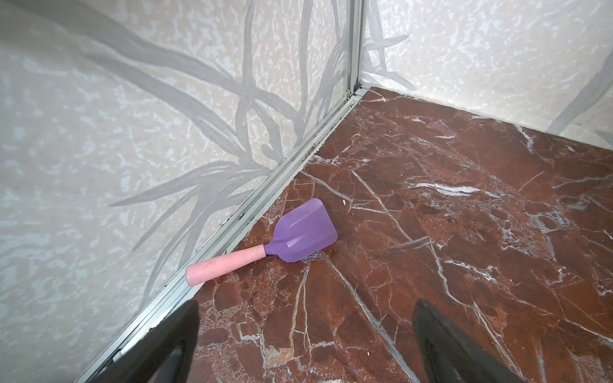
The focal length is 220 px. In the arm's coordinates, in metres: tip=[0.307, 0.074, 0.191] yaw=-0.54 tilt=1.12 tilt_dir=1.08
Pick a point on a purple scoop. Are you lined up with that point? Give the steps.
Purple scoop: pixel (298, 228)
Going straight down, the gripper lands at: (320, 346)
Error right in the image ≈ -0.022 m
Error up in the image ≈ 0.127 m
Image right, in the arm's axes = (cos(yaw), sin(yaw)) = (cos(-0.54), sin(-0.54)) = (0.858, -0.514)
Image up, in the arm's axes = (-sin(yaw), cos(yaw)) = (0.514, 0.858)
Move = error right × image right + error up × image up = -0.022 × (0.858, -0.514) + 0.127 × (0.514, 0.858) = (0.046, 0.120) m
New position = tip + move = (0.307, 0.074) + (0.046, 0.120) = (0.353, 0.194) m
Distance to move = √(0.046² + 0.120²) = 0.129 m
Lined up (within 0.02 m)? 0.129 ≥ 0.02, so no
